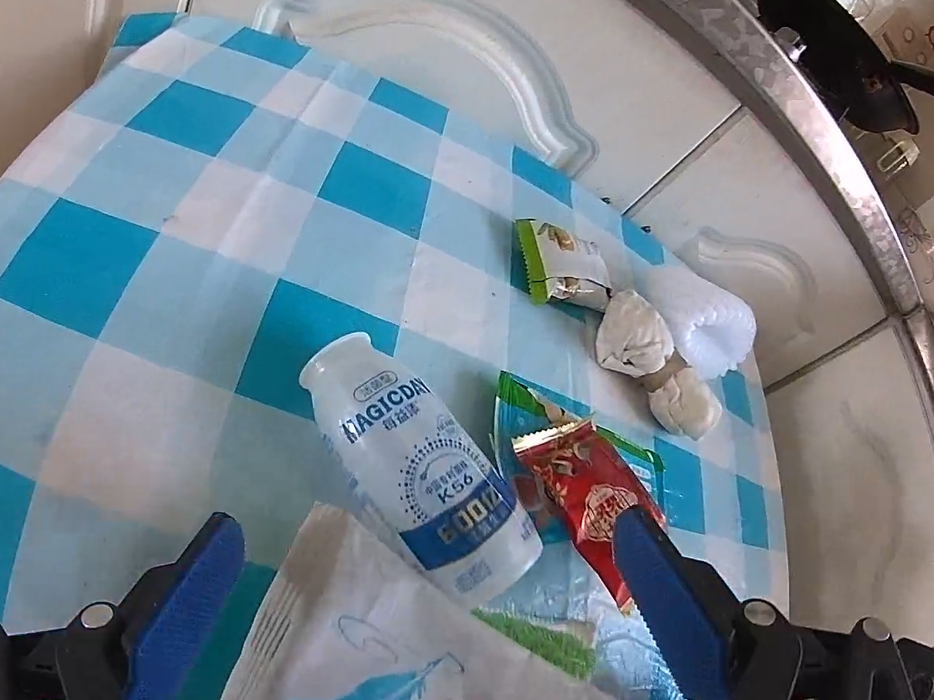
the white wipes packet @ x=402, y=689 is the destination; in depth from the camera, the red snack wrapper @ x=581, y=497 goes closer
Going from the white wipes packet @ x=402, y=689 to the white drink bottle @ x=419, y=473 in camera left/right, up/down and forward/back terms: 0.4 cm to the right, 5.8 cm up and 2.6 cm forward.
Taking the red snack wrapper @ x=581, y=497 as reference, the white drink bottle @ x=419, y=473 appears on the left side in the photo.
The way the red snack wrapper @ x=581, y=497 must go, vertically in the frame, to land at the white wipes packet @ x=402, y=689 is down.
